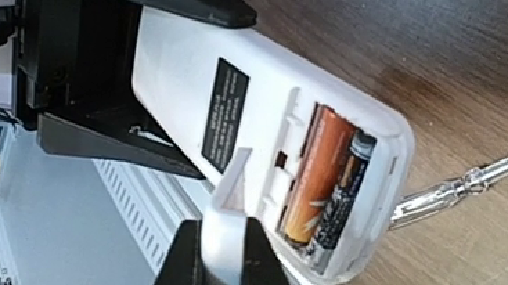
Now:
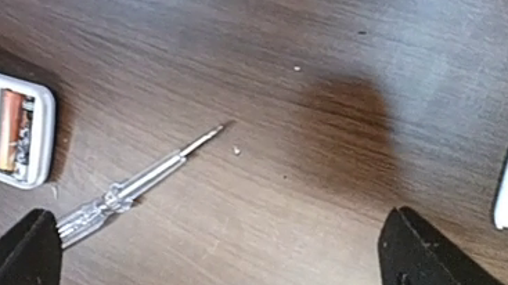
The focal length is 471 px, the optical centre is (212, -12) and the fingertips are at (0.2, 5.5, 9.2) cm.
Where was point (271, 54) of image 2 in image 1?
out of view
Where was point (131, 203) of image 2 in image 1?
[487, 188]
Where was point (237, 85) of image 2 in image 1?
out of view
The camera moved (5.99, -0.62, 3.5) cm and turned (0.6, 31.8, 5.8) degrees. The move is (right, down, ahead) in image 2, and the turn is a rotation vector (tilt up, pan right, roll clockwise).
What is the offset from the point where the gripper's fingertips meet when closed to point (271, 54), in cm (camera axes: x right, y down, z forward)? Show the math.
In image 1: out of view, so can't triangulate
Depth ≈ 19.0 cm
Right of the camera = (x − centre x) × depth ÷ focal length = (271 − 212) × 19.0 ÷ 471 = 2.4 cm
Down from the camera = (y − centre y) × depth ÷ focal length = (54 − (-12)) × 19.0 ÷ 471 = 2.7 cm
Offset = (right, down, depth) − fingertips = (2.4, 2.7, 19.0) − (0.2, 5.5, 9.2) = (2.2, -2.8, 9.8) cm
Between the fingers? no
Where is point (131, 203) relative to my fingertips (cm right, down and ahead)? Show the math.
In image 1: (487, 188)
Lens distortion: too large to triangulate
Depth ≈ 19.7 cm
Right of the camera ≈ -3.7 cm
Down from the camera ≈ 9.8 cm
Offset = (right, down, depth) − fingertips = (-3.7, 9.8, 19.7) − (0.2, 5.5, 9.2) = (-3.9, 4.3, 10.5) cm
Between the fingers? no
